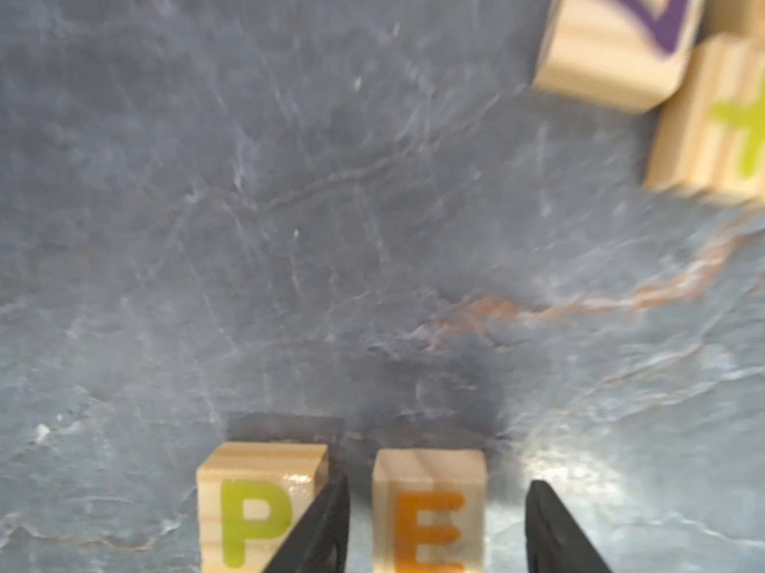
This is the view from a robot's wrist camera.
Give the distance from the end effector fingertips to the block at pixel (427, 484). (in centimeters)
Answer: Something like 0.4 centimeters.
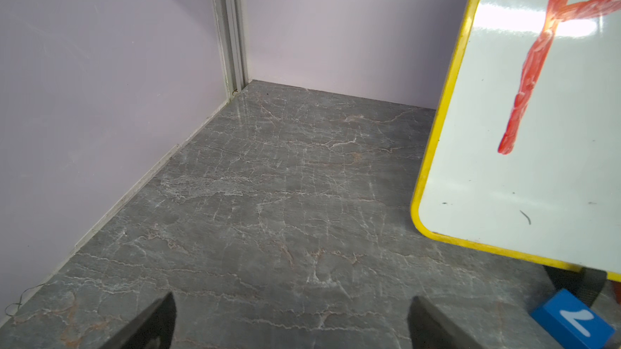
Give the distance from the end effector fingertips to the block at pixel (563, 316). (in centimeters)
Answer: Something like 20.6 centimeters.
